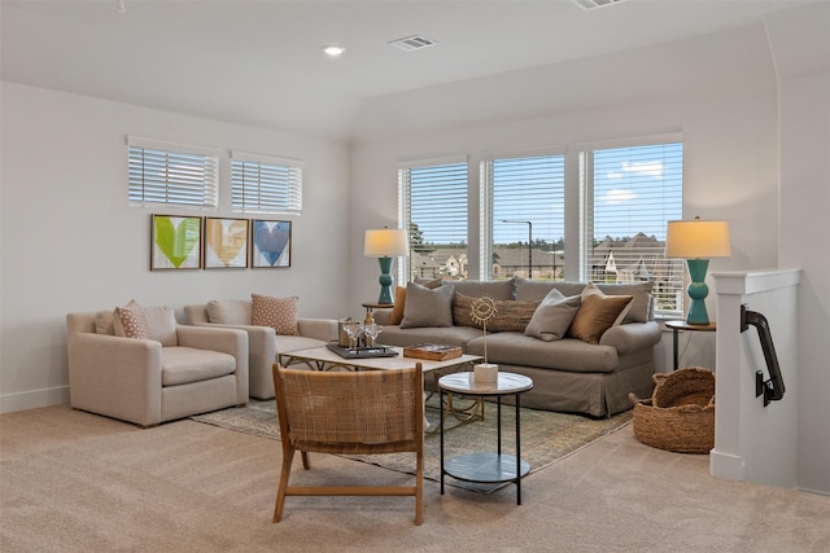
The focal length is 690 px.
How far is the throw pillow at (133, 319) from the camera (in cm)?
514.5
